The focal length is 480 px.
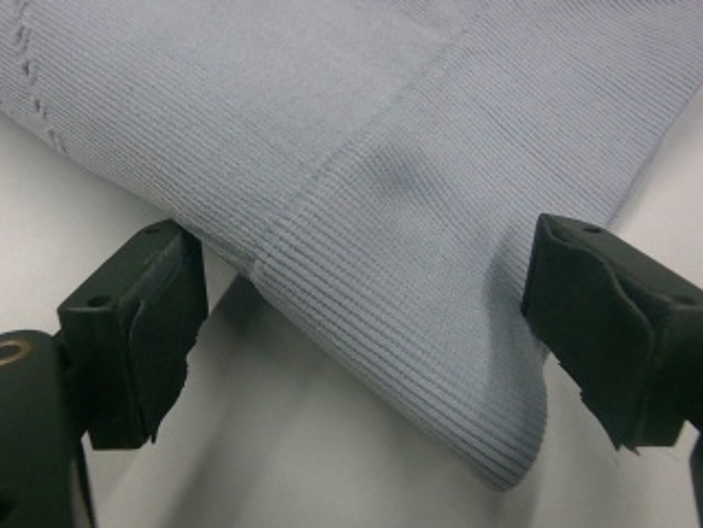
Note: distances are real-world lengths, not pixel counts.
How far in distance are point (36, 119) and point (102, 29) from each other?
0.02m

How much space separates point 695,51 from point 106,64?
0.14m

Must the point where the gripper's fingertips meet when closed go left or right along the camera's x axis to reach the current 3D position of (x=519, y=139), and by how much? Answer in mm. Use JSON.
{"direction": "right", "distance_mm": 31}

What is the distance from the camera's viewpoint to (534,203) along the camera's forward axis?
102mm

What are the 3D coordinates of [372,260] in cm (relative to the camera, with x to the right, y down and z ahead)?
(0.3, -0.1, 8.1)

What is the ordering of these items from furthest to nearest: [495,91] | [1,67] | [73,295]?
[495,91], [1,67], [73,295]

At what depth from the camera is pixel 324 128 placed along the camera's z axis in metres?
0.09

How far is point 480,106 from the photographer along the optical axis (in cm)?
10.5

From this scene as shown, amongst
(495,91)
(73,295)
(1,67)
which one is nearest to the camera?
(73,295)

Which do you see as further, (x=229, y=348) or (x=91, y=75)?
(x=229, y=348)

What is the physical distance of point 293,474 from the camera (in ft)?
0.30

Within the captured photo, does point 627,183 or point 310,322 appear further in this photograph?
point 627,183

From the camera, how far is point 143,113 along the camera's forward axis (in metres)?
0.08

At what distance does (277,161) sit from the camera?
80 millimetres

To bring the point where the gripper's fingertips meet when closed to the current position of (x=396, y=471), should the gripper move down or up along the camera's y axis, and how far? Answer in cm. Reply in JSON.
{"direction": "down", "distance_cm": 3.9}

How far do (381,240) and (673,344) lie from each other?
44 millimetres

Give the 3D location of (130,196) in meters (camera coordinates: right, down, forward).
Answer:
(-0.054, -0.017, 0.116)

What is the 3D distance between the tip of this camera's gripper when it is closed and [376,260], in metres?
0.03

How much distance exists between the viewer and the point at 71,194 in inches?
4.58

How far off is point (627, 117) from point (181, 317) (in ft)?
0.37

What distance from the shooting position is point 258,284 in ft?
0.27

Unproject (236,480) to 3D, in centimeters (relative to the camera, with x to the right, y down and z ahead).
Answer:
(-2.2, 4.2, 9.1)

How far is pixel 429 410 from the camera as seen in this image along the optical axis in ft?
0.26

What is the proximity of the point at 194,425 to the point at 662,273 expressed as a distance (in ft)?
0.28

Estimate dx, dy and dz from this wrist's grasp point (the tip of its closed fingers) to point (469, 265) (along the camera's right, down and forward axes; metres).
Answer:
(0.016, -0.002, -0.022)
